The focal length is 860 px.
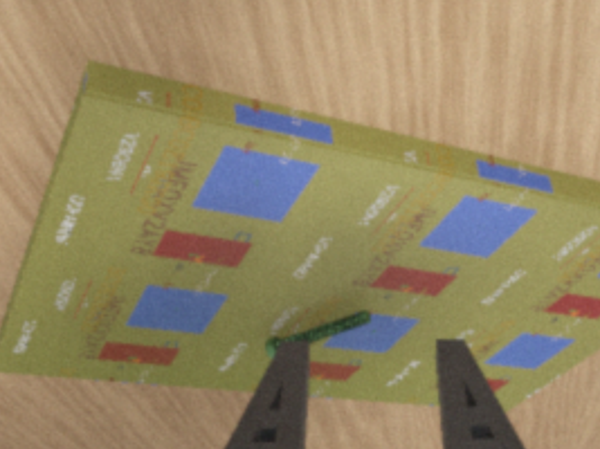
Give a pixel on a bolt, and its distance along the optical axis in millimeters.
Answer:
(322, 331), 289 millimeters

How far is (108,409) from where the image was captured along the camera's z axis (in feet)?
1.20

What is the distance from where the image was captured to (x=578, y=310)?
0.30m

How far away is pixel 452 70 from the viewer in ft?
0.69

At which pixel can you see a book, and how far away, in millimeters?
[324, 236], 249 millimeters

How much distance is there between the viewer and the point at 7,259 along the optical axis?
0.26 m
